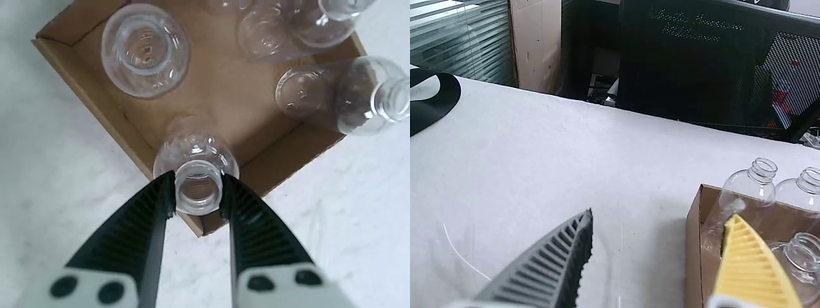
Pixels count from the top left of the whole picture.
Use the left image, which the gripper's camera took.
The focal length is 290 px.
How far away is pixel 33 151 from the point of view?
222 millimetres

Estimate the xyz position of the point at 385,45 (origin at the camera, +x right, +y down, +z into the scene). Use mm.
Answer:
(153, -94, 252)

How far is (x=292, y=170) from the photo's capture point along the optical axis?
0.676ft

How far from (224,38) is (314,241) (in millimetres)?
199

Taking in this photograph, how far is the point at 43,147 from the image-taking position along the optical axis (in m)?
0.223

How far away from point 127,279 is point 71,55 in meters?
0.170

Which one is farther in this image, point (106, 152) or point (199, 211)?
point (106, 152)

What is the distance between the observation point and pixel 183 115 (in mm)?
235

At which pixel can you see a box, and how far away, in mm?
(77, 71), 188 mm

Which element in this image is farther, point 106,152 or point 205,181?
point 106,152

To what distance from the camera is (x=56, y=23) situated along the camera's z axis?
0.554 feet

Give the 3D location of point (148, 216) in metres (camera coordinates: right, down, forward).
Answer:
(-0.023, 0.023, 0.109)

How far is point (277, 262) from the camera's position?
0.087 m

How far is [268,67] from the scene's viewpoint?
0.778 feet

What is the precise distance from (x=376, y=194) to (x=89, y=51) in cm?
28.1

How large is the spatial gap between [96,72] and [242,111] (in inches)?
4.62

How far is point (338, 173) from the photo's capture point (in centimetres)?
26.7

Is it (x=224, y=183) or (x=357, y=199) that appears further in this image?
(x=357, y=199)
